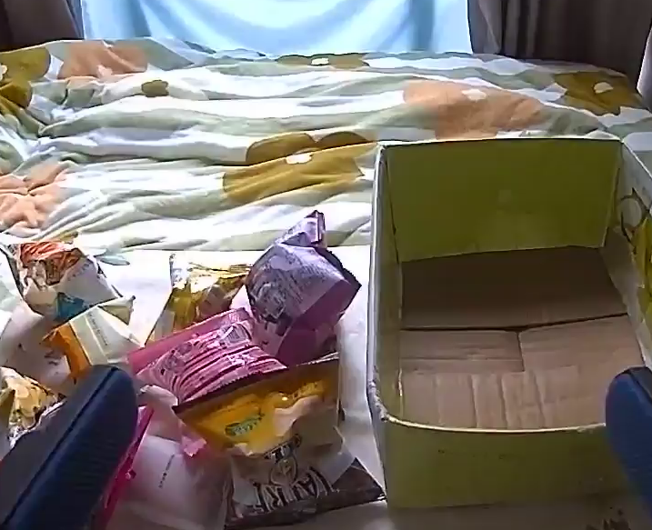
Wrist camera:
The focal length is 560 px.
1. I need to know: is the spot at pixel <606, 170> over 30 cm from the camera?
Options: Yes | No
Yes
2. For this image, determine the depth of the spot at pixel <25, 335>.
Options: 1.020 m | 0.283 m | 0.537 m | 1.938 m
0.537 m
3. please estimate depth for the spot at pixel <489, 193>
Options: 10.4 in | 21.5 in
21.5 in
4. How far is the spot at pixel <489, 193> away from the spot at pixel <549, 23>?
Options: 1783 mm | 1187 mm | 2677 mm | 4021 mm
1187 mm
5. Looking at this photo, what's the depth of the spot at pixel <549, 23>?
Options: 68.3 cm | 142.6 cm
142.6 cm
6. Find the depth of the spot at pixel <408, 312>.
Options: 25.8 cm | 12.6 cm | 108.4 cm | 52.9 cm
52.9 cm
